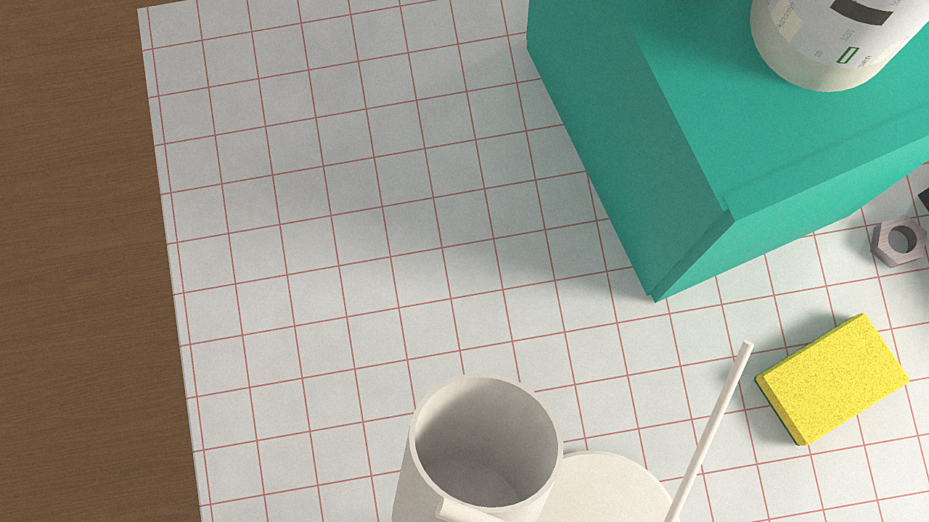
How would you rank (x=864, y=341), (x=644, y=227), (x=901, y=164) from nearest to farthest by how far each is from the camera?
1. (x=901, y=164)
2. (x=644, y=227)
3. (x=864, y=341)

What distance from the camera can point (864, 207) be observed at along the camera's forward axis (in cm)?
96.8

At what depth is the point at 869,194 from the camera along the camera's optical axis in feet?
2.80

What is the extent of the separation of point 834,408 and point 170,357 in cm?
126.9

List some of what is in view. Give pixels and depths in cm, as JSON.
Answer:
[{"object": "nut", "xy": [911, 236], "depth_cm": 95.0}]

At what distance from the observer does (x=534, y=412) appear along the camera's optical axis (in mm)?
626

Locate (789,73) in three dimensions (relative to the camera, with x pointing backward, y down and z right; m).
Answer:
(-0.647, -0.110, 0.190)

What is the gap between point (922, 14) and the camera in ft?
1.80

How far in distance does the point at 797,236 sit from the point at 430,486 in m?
0.49

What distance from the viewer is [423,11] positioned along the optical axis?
1.01 metres

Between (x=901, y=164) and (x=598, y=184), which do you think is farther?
(x=598, y=184)

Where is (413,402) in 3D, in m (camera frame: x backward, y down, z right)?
(-0.946, 0.121, -0.044)

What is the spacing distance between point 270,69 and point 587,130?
11.92 inches

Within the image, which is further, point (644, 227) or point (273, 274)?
point (273, 274)

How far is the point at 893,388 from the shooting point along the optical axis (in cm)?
91.1

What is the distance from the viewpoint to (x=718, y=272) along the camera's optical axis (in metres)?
0.94

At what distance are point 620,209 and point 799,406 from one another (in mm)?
219

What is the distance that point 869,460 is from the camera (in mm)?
928
